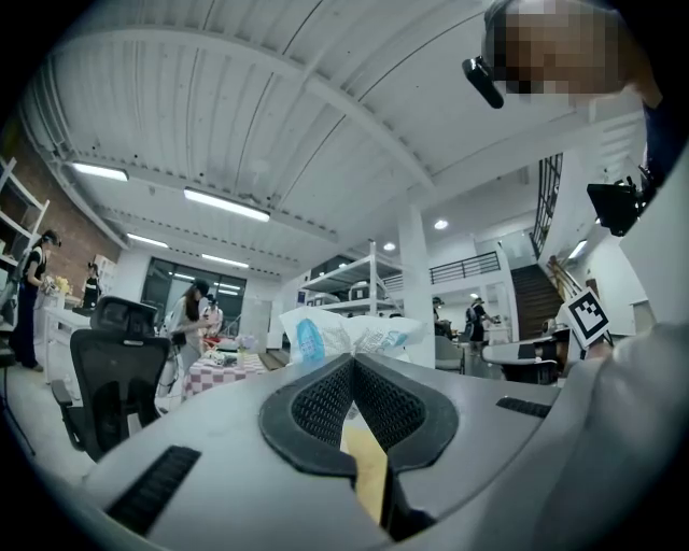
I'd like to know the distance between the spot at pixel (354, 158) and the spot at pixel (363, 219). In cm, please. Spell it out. One hundred fourteen centimetres.
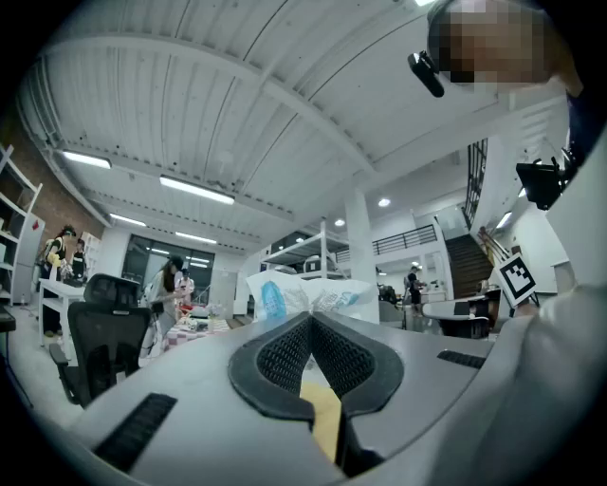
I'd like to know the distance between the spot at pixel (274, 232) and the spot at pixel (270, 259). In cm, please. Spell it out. One hundred thirty-six centimetres.
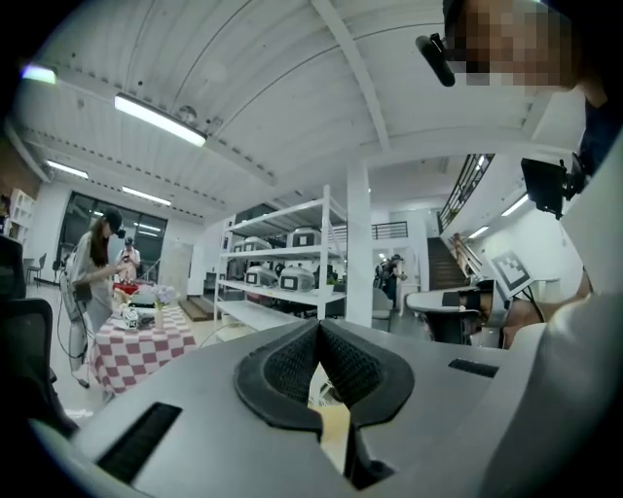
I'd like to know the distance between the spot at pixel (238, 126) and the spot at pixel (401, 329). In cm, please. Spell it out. Three hundred ninety-seven centimetres.
